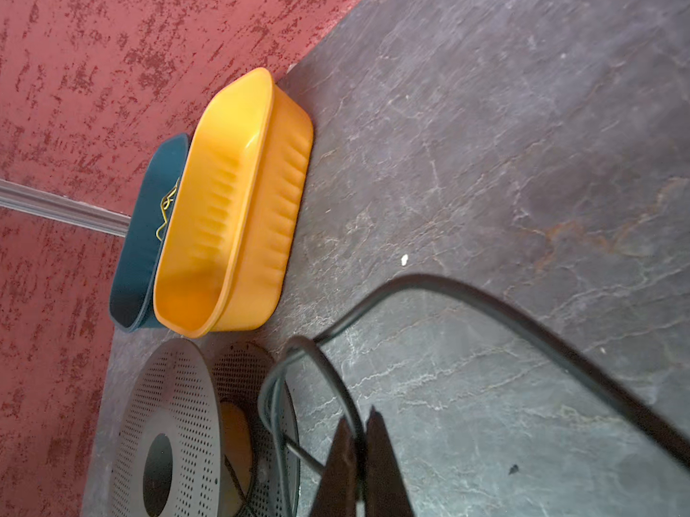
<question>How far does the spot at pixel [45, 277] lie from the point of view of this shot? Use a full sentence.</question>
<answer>The spot at pixel [45, 277] appears at a camera distance of 64.9 cm.</answer>
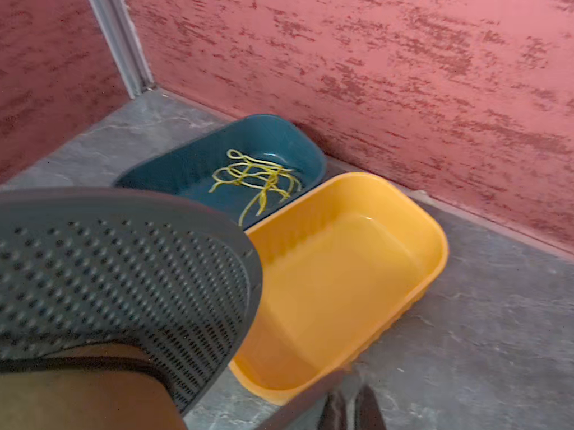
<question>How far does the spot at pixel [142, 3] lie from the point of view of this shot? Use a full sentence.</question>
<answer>The spot at pixel [142, 3] appears at a camera distance of 63.8 cm.</answer>
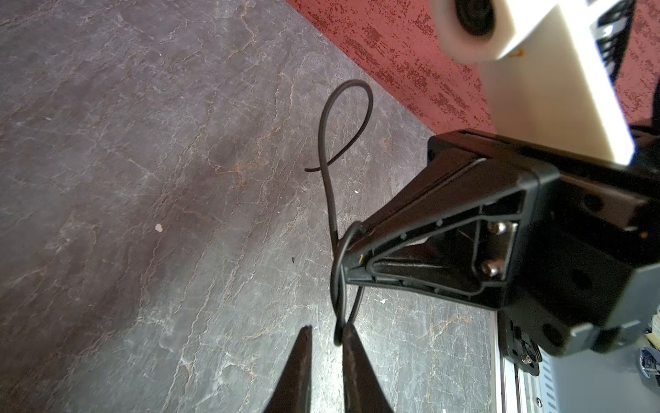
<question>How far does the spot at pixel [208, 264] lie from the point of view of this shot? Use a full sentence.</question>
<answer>The spot at pixel [208, 264] appears at a camera distance of 21.4 cm.</answer>
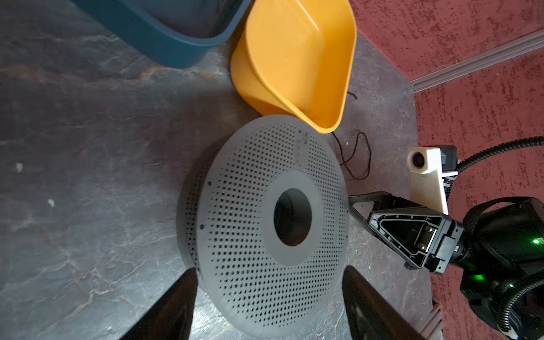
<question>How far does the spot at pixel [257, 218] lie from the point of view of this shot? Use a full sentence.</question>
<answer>The spot at pixel [257, 218] appears at a camera distance of 17.3 cm.</answer>
